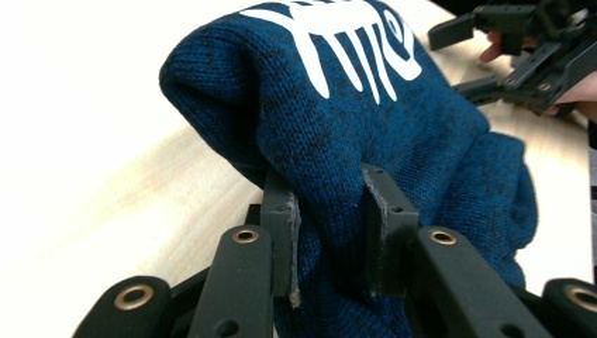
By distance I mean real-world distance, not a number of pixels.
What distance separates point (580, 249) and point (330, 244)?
0.789 ft

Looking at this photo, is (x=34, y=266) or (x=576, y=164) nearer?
(x=34, y=266)

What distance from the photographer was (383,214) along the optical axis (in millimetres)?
76

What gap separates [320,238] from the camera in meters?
0.09

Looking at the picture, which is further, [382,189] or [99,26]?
[99,26]

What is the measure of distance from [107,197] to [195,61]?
0.11 meters

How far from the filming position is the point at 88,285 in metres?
0.13

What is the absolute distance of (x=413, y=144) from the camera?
0.15 meters

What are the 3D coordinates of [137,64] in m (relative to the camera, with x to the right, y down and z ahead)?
(-0.109, -0.071, 0.205)

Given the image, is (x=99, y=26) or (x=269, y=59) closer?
(x=269, y=59)

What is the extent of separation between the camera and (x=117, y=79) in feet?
0.64

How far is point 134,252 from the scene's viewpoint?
0.474 feet

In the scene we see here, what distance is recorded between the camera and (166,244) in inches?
5.92

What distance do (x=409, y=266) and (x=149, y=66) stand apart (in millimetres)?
207

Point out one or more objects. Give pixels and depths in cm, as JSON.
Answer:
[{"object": "sweater", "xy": [393, 120], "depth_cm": 13.9}]

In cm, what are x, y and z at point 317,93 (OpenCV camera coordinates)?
(0.5, -2.1, 8.3)

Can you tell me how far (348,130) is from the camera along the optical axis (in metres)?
0.09

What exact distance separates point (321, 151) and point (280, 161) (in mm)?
11
